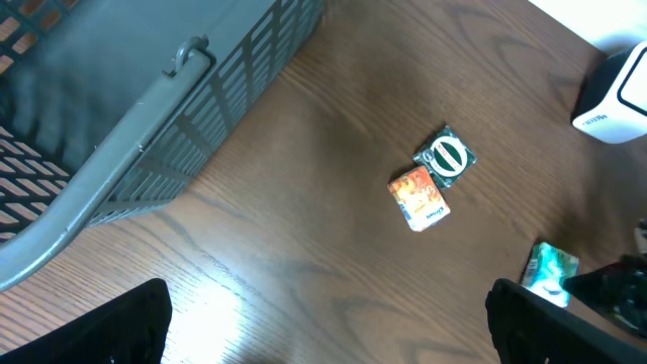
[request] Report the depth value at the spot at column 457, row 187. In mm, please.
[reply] Approximately 473 mm.
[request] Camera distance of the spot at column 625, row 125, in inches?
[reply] Somewhere near 18.5 in.
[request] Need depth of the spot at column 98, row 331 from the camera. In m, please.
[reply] 0.070 m or so.
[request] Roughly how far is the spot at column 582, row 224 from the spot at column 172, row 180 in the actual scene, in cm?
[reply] I'd say 57.6 cm.
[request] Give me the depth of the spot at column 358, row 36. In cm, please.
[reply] Roughly 47.7 cm from the viewpoint.
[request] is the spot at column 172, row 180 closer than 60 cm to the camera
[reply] yes
